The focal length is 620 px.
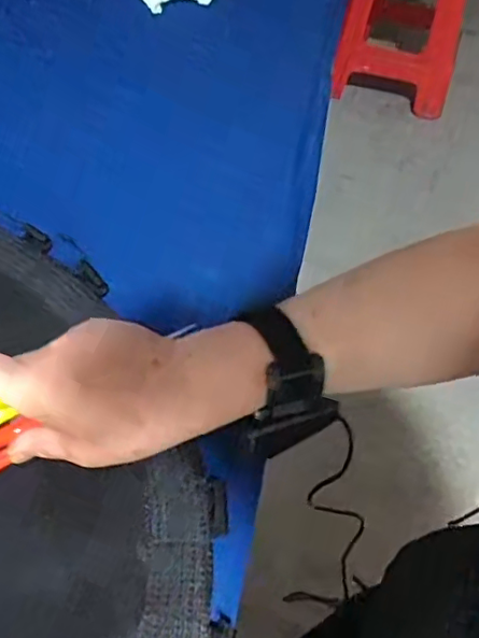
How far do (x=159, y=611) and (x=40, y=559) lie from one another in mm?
81

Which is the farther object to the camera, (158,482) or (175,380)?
(158,482)

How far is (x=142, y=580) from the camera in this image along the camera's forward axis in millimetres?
363

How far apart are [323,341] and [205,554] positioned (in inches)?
5.76

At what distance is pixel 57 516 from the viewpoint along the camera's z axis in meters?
0.384

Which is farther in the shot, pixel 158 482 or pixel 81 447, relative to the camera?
pixel 158 482

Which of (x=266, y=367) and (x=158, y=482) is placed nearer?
(x=266, y=367)

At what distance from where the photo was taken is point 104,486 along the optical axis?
1.285 ft

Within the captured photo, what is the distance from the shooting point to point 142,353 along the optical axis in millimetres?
350

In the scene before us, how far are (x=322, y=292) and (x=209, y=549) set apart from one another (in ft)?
0.559

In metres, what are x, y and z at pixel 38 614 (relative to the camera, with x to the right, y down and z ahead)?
(-0.119, 0.175, 0.358)

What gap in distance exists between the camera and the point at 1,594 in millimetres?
365

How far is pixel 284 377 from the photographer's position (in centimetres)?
35.5

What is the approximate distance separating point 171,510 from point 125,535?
0.104 feet

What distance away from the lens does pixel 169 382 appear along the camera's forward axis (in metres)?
0.347

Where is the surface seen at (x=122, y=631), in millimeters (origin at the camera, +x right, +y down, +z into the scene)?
(-67, 178, 350)

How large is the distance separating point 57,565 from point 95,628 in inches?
1.72

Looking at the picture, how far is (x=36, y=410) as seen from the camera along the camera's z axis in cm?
33.5

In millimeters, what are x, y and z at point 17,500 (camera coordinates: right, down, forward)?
(-143, 117, 388)

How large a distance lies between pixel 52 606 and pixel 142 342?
0.542ft

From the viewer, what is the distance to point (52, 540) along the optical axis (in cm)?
37.7
